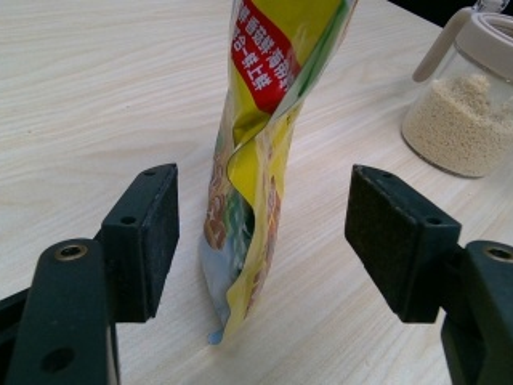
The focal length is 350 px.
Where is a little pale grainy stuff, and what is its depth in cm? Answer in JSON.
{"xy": [464, 130], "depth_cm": 24.5}
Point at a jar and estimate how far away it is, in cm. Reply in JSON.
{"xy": [505, 76], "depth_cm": 21.6}
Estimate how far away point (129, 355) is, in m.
0.14
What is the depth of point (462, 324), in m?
0.07
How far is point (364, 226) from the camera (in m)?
0.10
